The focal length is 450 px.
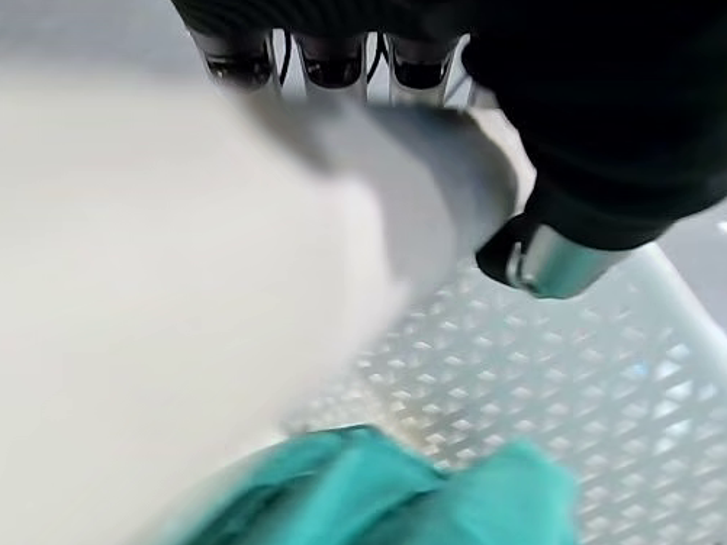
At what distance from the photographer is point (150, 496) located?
2.43 inches

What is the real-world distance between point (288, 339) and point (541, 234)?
51 mm

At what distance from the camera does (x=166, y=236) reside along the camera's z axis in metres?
0.063

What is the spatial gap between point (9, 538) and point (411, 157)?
7.9 centimetres

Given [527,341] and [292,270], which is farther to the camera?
[527,341]

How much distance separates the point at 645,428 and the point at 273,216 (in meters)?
0.173

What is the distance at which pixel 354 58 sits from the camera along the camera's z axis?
0.135 meters

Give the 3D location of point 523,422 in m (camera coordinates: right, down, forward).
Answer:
(0.070, 0.066, 0.193)

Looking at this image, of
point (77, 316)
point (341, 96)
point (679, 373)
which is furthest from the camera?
point (679, 373)

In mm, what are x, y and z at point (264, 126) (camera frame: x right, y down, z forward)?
(-15, -23, 73)

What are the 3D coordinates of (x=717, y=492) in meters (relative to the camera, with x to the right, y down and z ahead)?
(0.133, 0.083, 0.160)

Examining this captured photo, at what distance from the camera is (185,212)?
64mm

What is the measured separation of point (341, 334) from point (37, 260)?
43 millimetres

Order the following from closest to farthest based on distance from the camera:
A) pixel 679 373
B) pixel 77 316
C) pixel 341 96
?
pixel 77 316 < pixel 341 96 < pixel 679 373

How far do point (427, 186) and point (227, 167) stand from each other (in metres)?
0.038

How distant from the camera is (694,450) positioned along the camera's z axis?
0.163 meters

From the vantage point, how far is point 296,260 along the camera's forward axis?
72 millimetres

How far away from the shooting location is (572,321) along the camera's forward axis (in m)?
0.178

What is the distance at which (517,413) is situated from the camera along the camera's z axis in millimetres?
195

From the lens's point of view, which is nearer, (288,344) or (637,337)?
(288,344)

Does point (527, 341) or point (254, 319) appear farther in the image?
point (527, 341)

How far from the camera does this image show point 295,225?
7.2 centimetres
